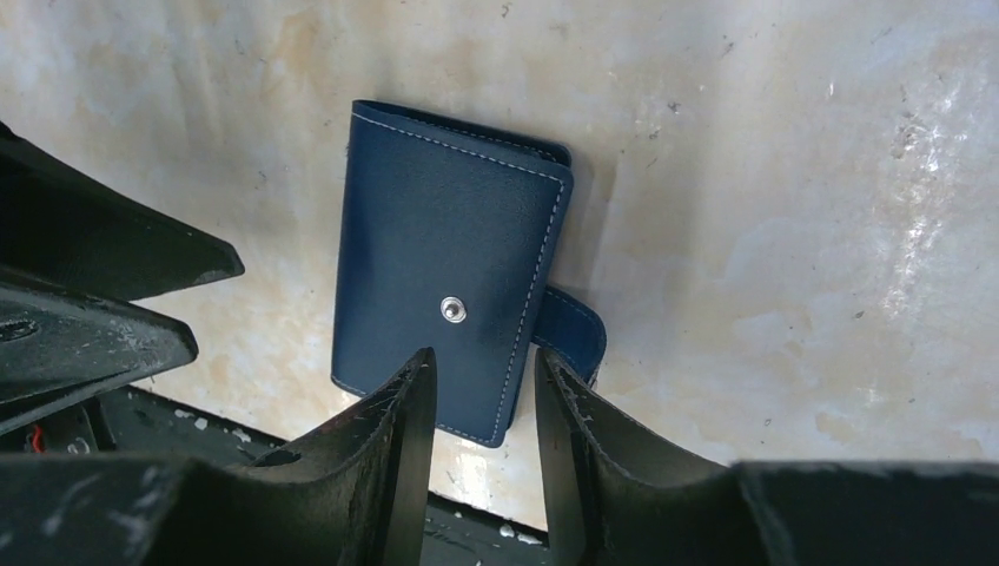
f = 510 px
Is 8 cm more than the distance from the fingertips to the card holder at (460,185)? yes
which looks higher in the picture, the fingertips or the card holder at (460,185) the card holder at (460,185)
